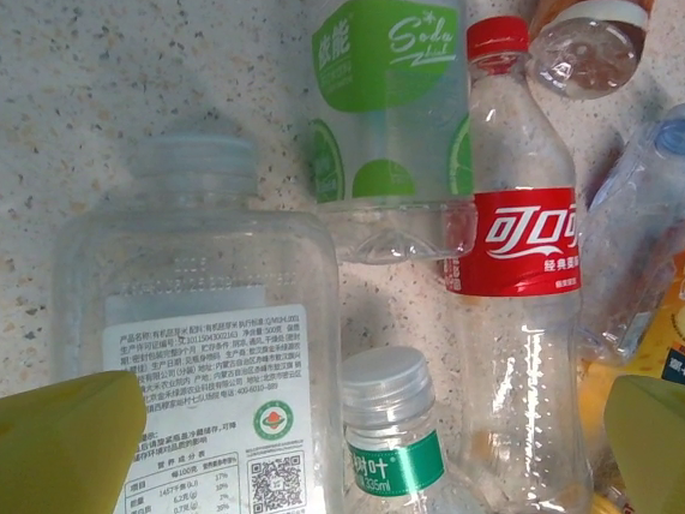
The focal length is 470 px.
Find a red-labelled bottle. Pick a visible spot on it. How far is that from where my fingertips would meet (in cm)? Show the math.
Where the fingertips would meet: pixel (373, 398), depth ~ 9.3 cm
Red-labelled bottle: pixel (517, 286), depth ~ 19.8 cm
Ahead = object depth - fingertip depth = 19.8 - 9.3 = 10.5 cm
Right of the fingertips ~ 6.3 cm
Down from the fingertips ~ -0.9 cm
Straight-line distance = sqrt(ahead**2 + right**2 + down**2) = sqrt(10.5**2 + 6.3**2 + (-0.9)**2) = 12.3 cm
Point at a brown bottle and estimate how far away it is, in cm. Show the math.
Location: (589, 23)
Edge pixels: (540, 2), (645, 26)
Size in pixels = sqrt((645 - 540)**2 + (26 - 2)**2) = 108 px
True size ~ 5.4 cm
Depth = focal length * true size / size in pixels = 470 * 5.4 / 108 = 23.5 cm
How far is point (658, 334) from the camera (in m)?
0.26
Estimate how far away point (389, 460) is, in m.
0.18
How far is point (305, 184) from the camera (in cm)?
21.0
